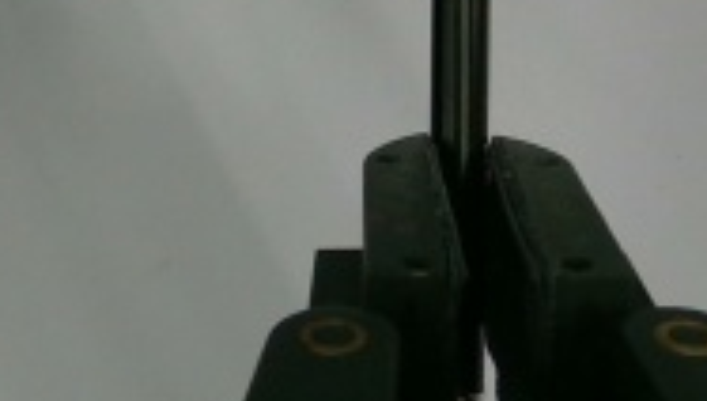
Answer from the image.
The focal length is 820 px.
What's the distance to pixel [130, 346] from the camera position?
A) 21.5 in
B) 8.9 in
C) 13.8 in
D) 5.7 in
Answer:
B) 8.9 in
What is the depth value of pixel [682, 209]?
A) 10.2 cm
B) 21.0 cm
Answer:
B) 21.0 cm
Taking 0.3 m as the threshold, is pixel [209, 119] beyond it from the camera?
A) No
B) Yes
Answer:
A) No
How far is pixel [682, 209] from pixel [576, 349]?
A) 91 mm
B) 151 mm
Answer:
B) 151 mm
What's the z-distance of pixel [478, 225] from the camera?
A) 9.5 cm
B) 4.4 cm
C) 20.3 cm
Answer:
A) 9.5 cm
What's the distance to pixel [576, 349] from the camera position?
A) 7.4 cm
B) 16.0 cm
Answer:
A) 7.4 cm
